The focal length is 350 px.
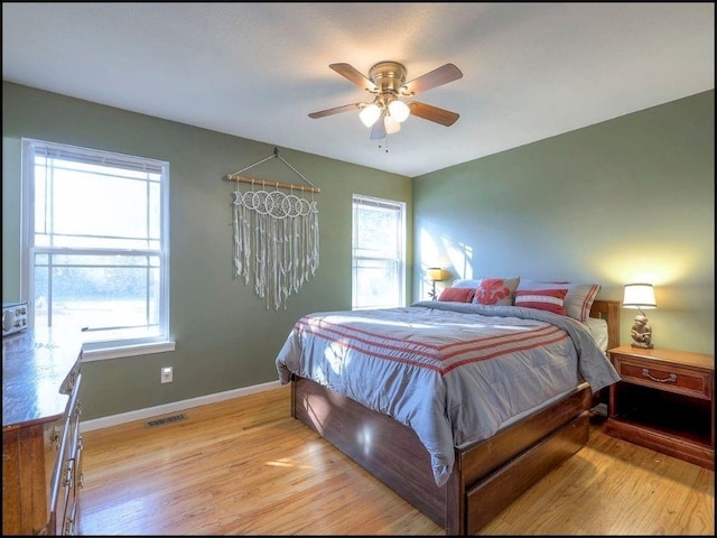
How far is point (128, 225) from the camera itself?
276 centimetres

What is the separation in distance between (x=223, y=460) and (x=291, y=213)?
222 cm

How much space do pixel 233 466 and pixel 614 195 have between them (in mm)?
2769

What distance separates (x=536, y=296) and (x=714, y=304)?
6.54 feet

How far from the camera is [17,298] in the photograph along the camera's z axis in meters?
2.31

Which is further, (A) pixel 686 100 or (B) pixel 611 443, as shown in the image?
(B) pixel 611 443

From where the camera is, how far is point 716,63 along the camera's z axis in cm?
76

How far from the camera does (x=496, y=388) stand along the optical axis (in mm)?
1615

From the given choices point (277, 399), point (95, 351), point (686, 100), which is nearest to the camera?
point (686, 100)

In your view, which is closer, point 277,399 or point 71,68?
point 71,68

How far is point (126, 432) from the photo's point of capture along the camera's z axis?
2.48m

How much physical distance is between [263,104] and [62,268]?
6.17 ft

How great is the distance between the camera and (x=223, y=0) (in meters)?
1.53

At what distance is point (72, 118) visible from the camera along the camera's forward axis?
2.48m

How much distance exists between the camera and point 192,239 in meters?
2.98

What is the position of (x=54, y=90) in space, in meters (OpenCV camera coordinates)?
(-2.08, -1.22, 2.38)

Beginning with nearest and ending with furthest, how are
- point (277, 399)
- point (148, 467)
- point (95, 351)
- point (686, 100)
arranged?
point (686, 100)
point (148, 467)
point (95, 351)
point (277, 399)

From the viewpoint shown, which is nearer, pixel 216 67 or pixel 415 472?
pixel 415 472

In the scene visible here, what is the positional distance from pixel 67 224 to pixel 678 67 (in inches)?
154

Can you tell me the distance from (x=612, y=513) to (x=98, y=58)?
3.16 m

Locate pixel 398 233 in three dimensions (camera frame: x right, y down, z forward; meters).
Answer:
(0.52, -0.46, 4.52)

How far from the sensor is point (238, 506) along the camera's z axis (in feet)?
5.17

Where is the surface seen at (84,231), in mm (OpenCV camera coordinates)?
(-2041, -280, 2584)
